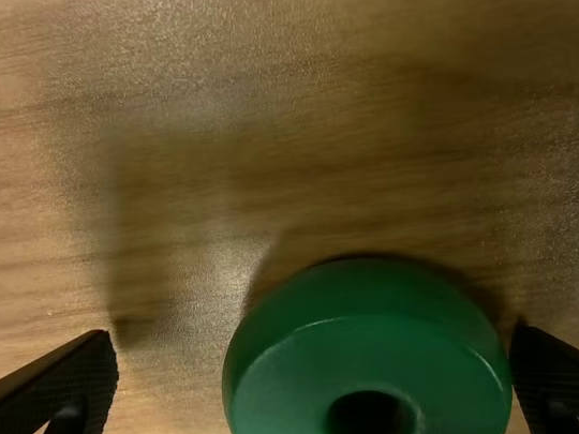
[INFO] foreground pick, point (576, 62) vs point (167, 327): point (576, 62)
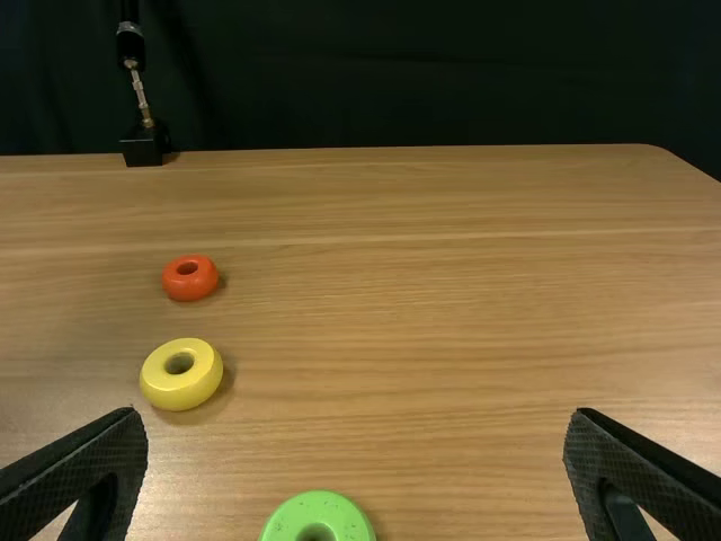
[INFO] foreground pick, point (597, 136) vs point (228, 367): point (228, 367)
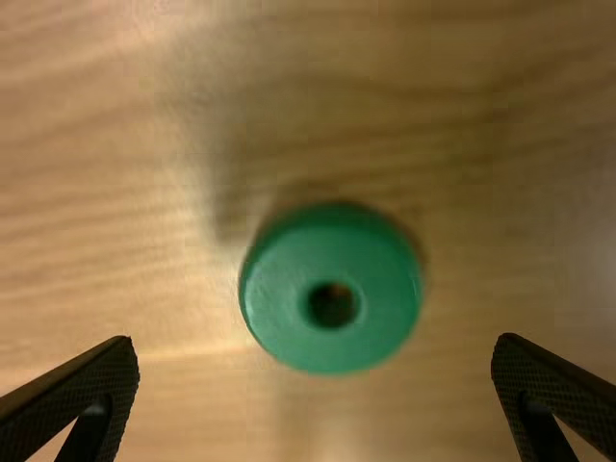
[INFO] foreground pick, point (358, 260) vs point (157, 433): point (358, 260)
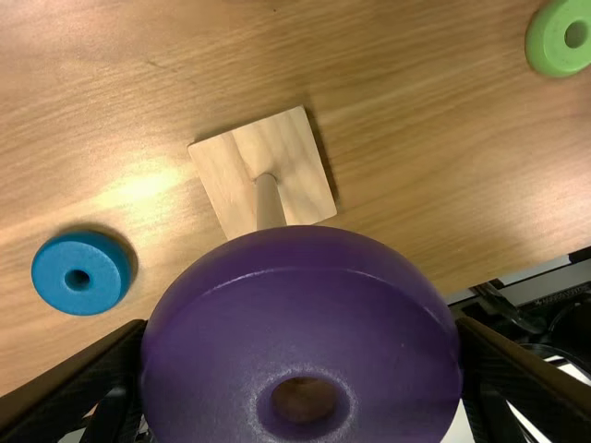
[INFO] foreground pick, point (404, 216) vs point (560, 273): point (404, 216)
